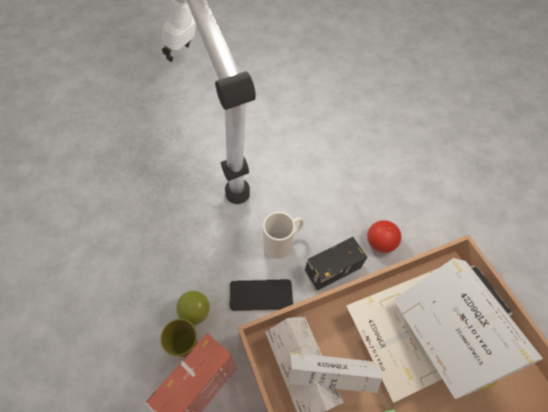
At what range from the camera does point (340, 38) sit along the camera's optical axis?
1.450 meters

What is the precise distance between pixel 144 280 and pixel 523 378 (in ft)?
2.940

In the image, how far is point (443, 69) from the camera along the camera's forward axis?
1.374 meters

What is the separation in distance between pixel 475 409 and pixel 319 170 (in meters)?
0.680

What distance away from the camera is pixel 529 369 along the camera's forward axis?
894mm

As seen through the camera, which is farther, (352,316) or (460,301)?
(352,316)

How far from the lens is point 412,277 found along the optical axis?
3.258ft

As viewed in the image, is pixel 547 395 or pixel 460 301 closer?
pixel 460 301

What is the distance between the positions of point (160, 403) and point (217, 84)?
569 mm

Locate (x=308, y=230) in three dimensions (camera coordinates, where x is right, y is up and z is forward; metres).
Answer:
(0.091, -0.065, 1.055)

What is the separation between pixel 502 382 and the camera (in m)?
0.879

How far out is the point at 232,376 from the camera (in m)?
0.866

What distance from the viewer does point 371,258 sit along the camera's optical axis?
3.340ft

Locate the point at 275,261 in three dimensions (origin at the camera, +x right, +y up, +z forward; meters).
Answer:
(0.002, -0.143, 1.007)

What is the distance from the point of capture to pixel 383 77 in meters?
1.351

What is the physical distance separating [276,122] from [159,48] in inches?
21.90
